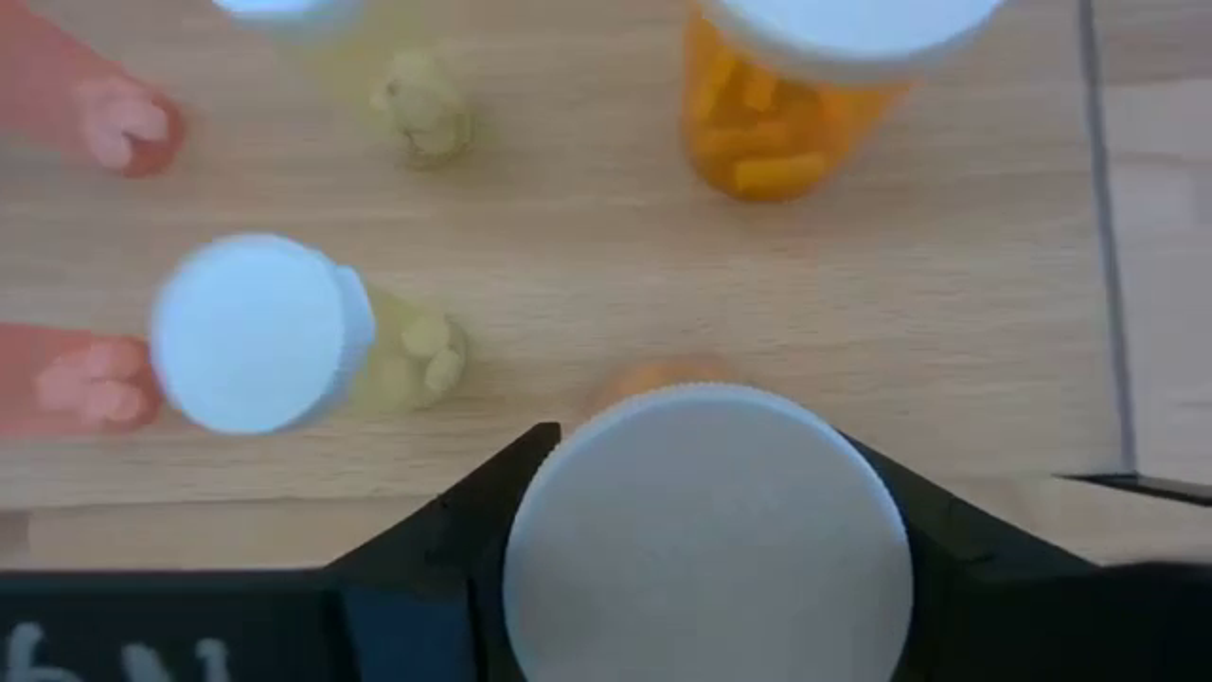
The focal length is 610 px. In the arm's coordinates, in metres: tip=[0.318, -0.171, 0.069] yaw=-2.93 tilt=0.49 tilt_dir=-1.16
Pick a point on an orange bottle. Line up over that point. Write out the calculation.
Orange bottle: at (705, 512)
Going straight down, the gripper lands at: (674, 448)
Offset right in the picture ≈ 0.004 m
Offset up in the picture ≈ -0.005 m
Picture right, in the arm's axes = (cos(yaw), sin(yaw)) = (cos(-2.93), sin(-2.93)) = (-0.978, -0.210)
Picture up, in the arm's axes = (-sin(yaw), cos(yaw)) = (0.210, -0.978)
Move = offset right × picture right + offset up × picture up = 0.004 × (-0.978, -0.210) + (-0.005) × (0.210, -0.978) = (-0.005, 0.004) m
Goal = tip + move = (0.318, -0.171) + (-0.005, 0.004) = (0.313, -0.167) m
Distance to move = √((-0.005)² + 0.004²) = 0.006 m
Lined up to begin with (within 0.02 m)? 0.006 < 0.02, so yes
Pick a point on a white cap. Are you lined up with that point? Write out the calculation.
White cap: at (540, 512)
Going straight down, the gripper lands at: (674, 448)
Offset right in the picture ≈ -0.016 m
Offset up in the picture ≈ -0.006 m
Picture right, in the arm's axes = (cos(yaw), sin(yaw)) = (cos(-2.93), sin(-2.93)) = (-0.978, -0.210)
Picture up, in the arm's axes = (-sin(yaw), cos(yaw)) = (0.210, -0.978)
Move = offset right × picture right + offset up × picture up = -0.016 × (-0.978, -0.210) + (-0.006) × (0.210, -0.978) = (0.014, 0.009) m
Goal = tip + move = (0.318, -0.171) + (0.014, 0.009) = (0.332, -0.162) m
Distance to move = √(0.014² + 0.009²) = 0.017 m
Lined up (within 0.02 m)? 0.017 < 0.02, so yes
